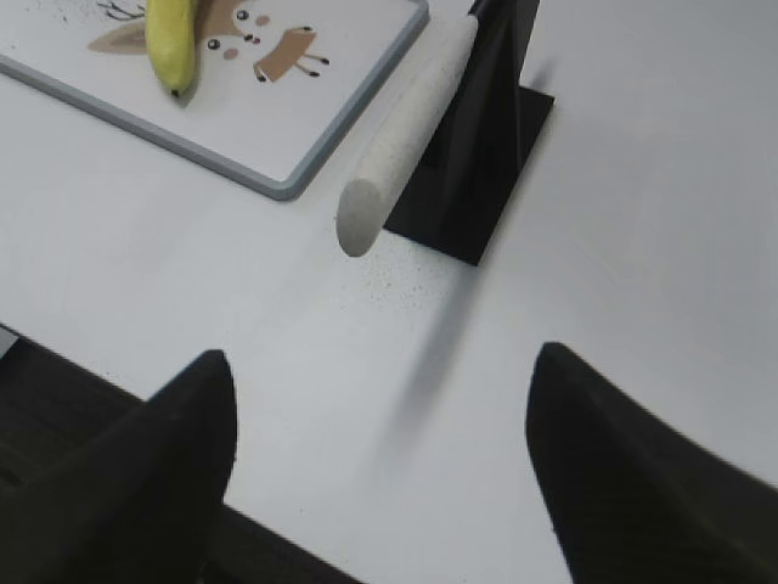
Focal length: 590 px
- Looking at this frame, how far are the fingertips from the banana?
- approx 0.384 m
- to point at the board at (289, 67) how must the gripper move in left right and up down
- Move the gripper 0.065 m to the left and 0.025 m up.
- how far is the board in front of gripper along the direction its pointing
- Around 0.378 m forward.
